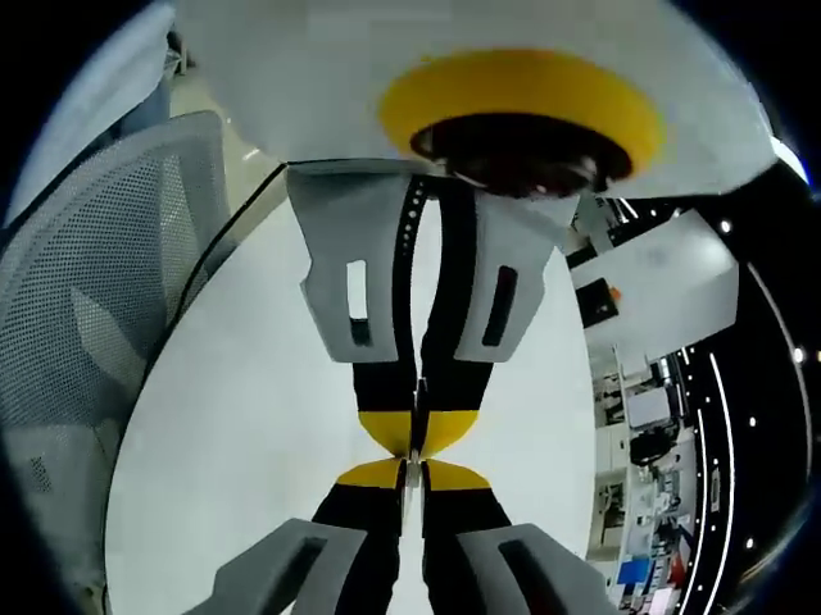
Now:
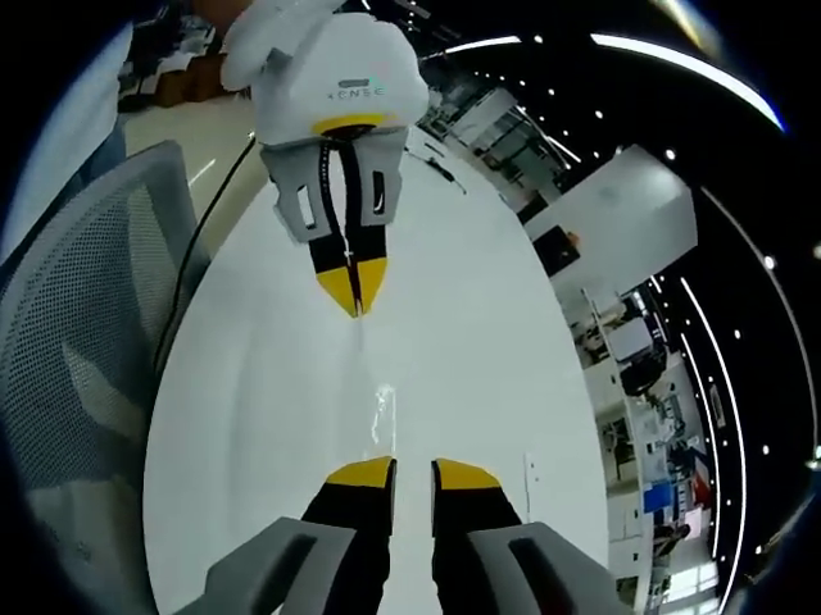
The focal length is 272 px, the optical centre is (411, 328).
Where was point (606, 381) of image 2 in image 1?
[615, 444]
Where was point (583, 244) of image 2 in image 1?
[623, 301]
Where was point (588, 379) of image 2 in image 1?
[598, 439]
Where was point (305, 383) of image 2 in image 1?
[309, 398]
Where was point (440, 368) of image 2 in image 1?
hidden
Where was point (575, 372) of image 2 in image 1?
[587, 428]
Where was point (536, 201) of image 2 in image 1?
[587, 249]
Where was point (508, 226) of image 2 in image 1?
[555, 269]
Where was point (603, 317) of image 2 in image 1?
[628, 379]
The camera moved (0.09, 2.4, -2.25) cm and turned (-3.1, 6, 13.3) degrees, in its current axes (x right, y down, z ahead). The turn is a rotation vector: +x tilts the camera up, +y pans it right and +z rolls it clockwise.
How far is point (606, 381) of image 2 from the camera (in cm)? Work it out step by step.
In image 1: (615, 444)
Lens distortion: too large to triangulate
Estimated depth: about 172.8 cm
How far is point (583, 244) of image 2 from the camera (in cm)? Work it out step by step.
In image 1: (623, 301)
Lens distortion: too large to triangulate
Estimated depth: about 211.2 cm
